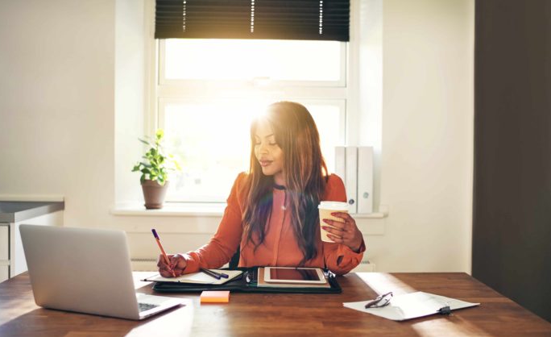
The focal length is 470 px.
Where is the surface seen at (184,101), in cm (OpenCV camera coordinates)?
(-58, -43, 296)

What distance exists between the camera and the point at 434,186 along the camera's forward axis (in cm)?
260

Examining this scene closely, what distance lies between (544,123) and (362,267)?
1.12 metres

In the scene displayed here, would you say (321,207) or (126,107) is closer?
(321,207)

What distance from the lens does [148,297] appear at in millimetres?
1245

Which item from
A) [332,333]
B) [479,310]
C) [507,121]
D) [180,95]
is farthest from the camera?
[180,95]

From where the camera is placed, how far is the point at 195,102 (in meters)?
2.96

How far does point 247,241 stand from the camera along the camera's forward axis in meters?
1.80

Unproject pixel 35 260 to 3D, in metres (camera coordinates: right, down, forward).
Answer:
(-0.58, 0.22, 1.12)

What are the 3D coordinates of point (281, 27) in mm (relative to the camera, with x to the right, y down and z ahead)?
(37, -871, 2879)

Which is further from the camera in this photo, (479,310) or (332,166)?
(332,166)

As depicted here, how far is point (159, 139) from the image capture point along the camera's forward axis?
2650mm

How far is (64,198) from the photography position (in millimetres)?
2564

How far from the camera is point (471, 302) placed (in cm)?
127

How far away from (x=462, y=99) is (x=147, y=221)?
1.87 m

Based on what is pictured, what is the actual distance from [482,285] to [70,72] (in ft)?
7.40

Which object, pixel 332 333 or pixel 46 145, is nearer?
pixel 332 333

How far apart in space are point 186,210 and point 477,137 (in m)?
1.64

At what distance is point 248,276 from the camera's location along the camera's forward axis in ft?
4.71

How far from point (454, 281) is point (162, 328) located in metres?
0.94

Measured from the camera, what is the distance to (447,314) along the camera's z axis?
1168mm

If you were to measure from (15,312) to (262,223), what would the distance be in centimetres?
91

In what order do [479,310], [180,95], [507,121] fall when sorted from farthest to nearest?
[180,95], [507,121], [479,310]
